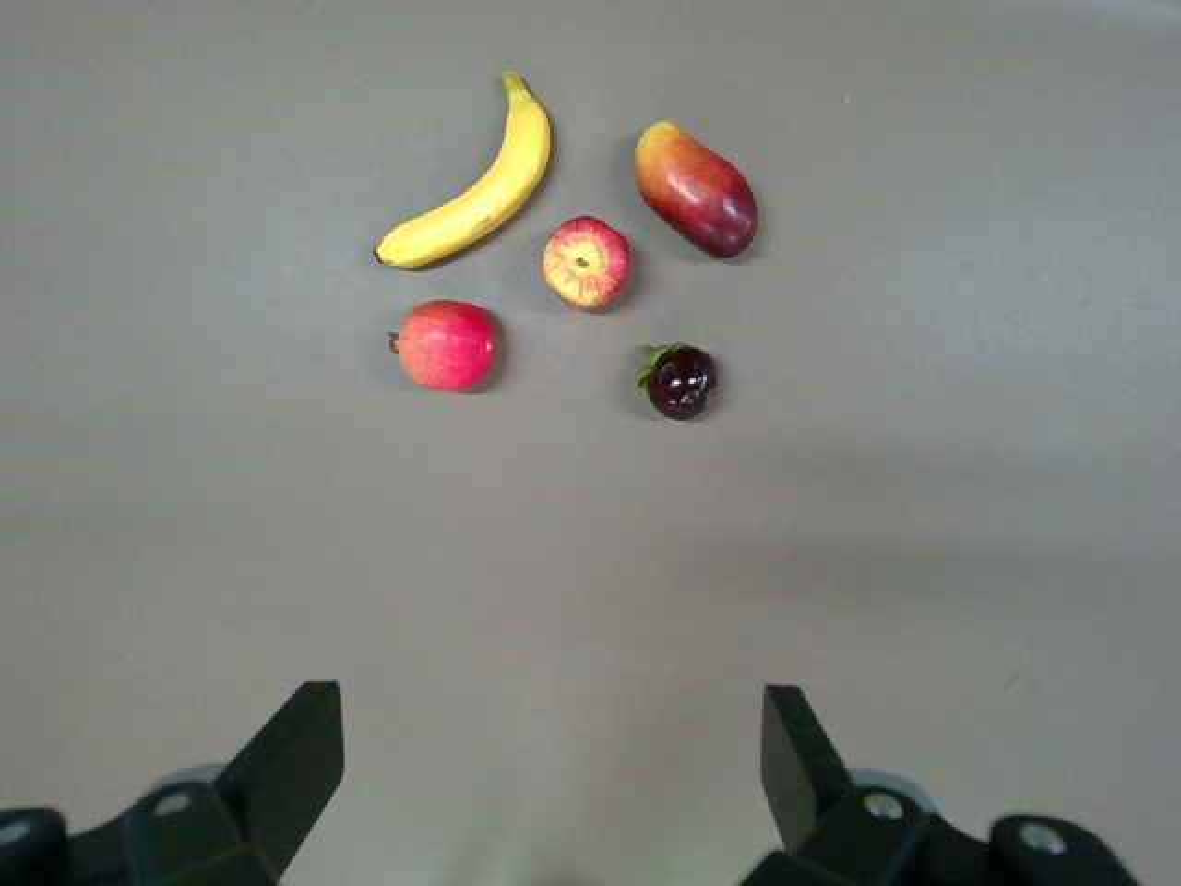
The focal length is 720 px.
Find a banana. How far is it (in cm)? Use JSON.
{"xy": [478, 183], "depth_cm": 58.5}
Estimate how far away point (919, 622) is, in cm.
64.4
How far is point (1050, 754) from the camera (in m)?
0.653
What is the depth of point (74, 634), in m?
0.704
